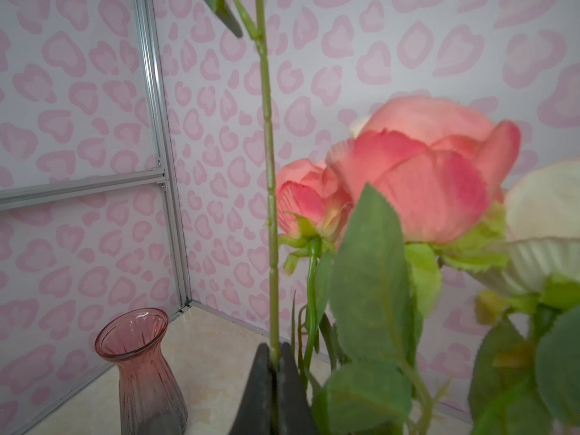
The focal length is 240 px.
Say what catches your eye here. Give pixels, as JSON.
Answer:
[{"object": "red glass vase", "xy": [144, 372]}]

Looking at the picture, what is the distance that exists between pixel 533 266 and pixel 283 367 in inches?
4.09

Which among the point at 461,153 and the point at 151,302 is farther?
the point at 151,302

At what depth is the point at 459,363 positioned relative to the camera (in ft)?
1.582

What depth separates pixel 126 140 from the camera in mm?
587

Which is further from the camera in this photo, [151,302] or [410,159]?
[151,302]

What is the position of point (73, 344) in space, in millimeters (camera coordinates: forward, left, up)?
(533, 513, -280)

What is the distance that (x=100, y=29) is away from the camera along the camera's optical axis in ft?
1.680

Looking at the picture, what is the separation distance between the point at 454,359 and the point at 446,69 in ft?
1.565

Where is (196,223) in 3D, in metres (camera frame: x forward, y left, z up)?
(0.706, 0.280, -0.017)

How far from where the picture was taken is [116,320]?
1.209 ft

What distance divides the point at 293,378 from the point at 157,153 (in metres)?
0.726

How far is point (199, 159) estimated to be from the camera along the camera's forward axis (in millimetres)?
642

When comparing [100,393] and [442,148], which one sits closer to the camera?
[442,148]

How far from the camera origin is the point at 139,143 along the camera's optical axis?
61.7cm

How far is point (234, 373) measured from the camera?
1.763ft

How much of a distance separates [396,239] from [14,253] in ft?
2.184

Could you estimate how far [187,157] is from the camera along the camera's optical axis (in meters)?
0.656
